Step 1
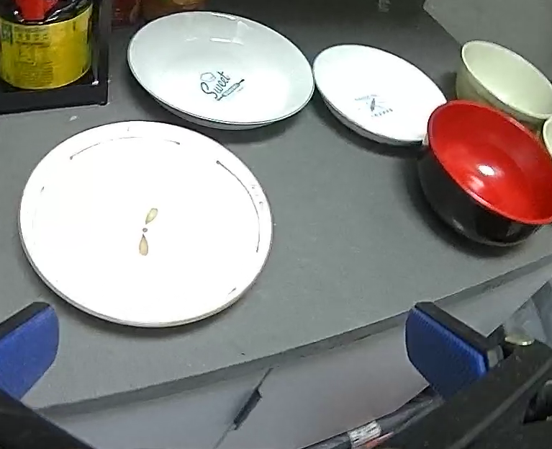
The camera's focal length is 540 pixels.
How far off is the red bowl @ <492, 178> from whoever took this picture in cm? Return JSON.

{"value_cm": 56.0}

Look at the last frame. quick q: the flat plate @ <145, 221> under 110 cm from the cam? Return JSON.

{"value": true}

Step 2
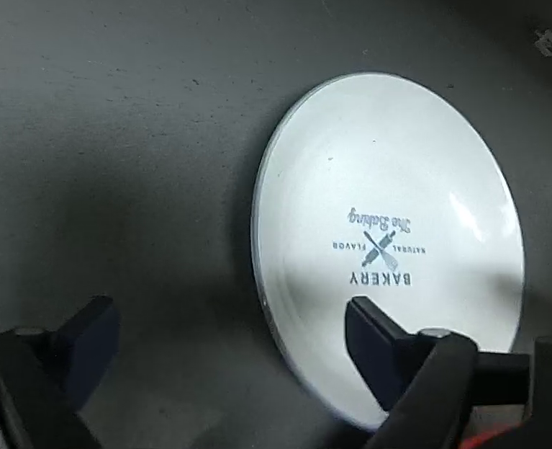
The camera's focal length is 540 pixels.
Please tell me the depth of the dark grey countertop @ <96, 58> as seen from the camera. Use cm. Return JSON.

{"value_cm": 22.0}

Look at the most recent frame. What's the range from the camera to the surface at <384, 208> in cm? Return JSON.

{"value_cm": 27.8}

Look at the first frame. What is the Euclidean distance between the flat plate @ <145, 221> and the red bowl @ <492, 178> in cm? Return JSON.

{"value_cm": 37.3}

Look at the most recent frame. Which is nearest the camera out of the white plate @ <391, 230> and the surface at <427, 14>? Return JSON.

{"value": "white plate @ <391, 230>"}

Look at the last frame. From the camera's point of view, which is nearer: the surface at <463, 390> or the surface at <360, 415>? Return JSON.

{"value": "surface at <463, 390>"}

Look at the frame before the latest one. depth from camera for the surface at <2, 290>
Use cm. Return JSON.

{"value_cm": 36.3}

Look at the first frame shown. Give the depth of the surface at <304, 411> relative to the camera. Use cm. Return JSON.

{"value_cm": 62.1}

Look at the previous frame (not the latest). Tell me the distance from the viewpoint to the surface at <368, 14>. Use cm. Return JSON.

{"value_cm": 77.9}

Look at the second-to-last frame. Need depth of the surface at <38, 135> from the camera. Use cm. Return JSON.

{"value_cm": 46.4}

